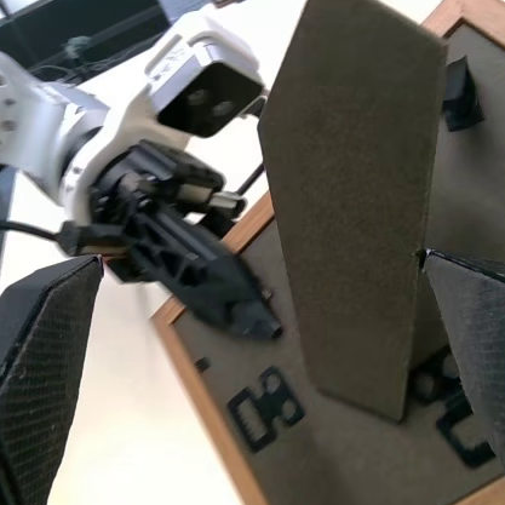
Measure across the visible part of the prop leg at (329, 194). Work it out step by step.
Physical size ≈ 3.7 cm
Edges: (270, 193), (429, 198)
Size in pixels = √((429 - 270)² + (198 - 193)²) = 159 px
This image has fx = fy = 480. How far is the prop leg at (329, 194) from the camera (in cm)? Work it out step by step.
Distance = focal length · physical size / size in pixels = 480 · 3.7 / 159 = 11.2 cm
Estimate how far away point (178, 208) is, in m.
0.214
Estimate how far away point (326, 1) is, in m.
0.094
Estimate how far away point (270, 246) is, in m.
0.170
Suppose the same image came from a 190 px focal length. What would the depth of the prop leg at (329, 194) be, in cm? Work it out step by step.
Distance = focal length · physical size / size in pixels = 190 · 3.7 / 159 = 4.4 cm
